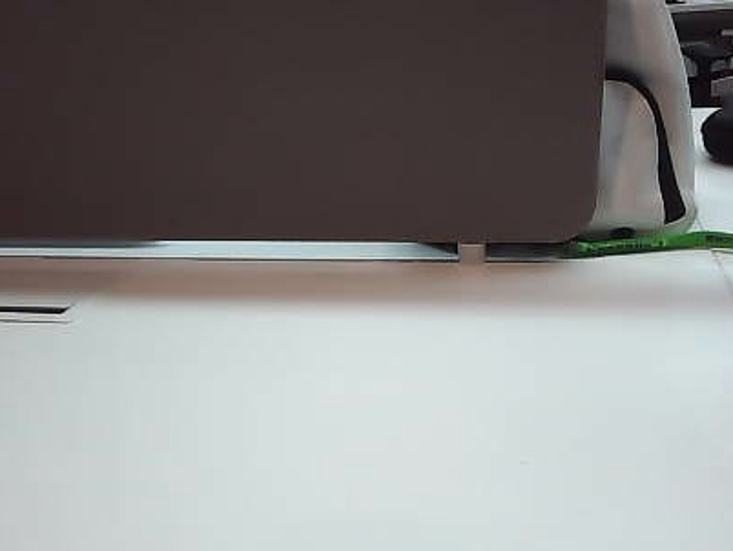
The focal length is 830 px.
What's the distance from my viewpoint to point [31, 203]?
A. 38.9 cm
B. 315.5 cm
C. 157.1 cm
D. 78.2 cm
D
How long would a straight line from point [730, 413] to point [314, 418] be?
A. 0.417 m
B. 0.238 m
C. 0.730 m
B
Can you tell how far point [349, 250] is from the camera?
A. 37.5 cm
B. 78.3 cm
B
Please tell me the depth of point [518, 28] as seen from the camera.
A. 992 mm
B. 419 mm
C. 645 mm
C
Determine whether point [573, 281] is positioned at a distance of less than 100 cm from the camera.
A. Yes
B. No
A
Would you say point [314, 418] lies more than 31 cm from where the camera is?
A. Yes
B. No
A
